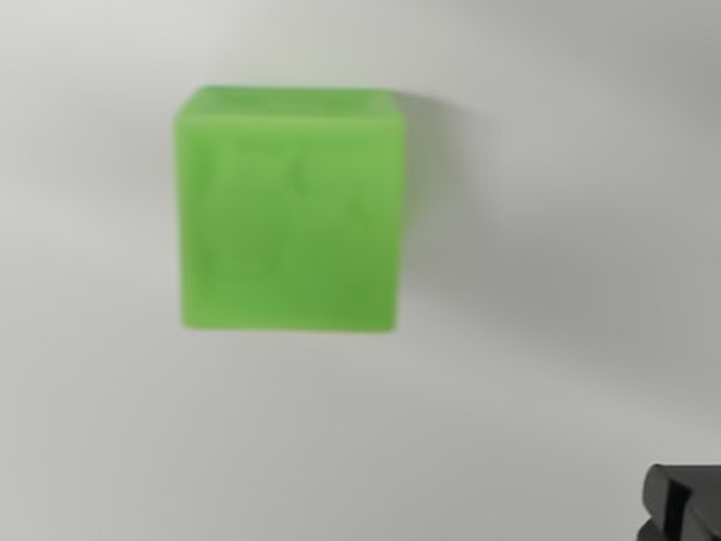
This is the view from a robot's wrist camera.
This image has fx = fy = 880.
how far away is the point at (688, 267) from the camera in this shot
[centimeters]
roughly 27.8 centimeters

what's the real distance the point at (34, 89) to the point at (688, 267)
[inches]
roughly 8.0 inches

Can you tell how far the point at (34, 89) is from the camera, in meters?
roughly 0.252 meters

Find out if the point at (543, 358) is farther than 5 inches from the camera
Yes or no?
yes

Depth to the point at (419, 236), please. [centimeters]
roughly 27.1 centimeters

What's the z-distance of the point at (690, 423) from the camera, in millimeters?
roughly 293 millimeters

